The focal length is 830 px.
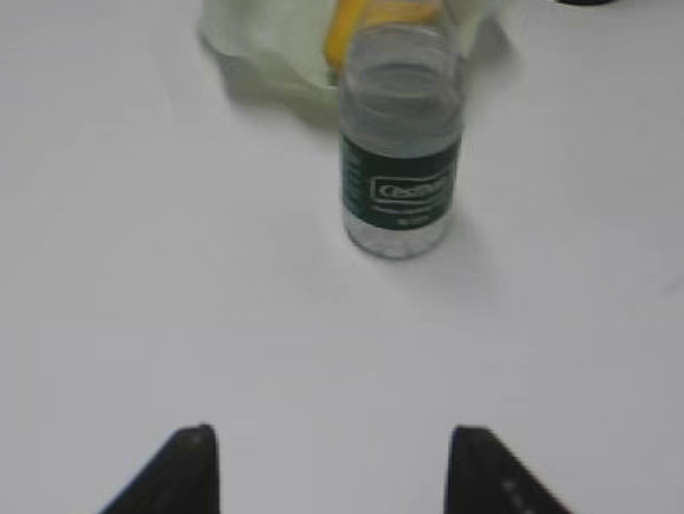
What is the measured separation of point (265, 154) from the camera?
0.498 metres

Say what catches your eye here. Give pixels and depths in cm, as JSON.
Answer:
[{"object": "bottle", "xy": [400, 95], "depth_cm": 36.7}]

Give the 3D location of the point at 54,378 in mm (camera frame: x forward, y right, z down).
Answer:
(398, -139, 59)

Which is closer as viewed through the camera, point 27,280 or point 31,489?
point 31,489

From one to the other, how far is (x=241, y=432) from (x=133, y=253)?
126mm

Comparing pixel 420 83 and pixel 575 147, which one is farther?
pixel 575 147

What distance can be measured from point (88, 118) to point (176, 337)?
0.180m

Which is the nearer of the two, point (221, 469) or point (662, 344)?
point (221, 469)

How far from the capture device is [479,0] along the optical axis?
0.535 metres

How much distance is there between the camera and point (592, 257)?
17.78 inches

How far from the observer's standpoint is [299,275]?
0.440m

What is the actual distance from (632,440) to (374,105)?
0.630 ft

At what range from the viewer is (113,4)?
0.592 metres

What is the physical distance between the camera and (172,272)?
0.440 meters

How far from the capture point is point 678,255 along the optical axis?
17.85 inches

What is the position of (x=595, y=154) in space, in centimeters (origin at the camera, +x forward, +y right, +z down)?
(50.2, 15.1, -6.1)

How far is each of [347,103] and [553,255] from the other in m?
0.148

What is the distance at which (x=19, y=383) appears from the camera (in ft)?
1.299
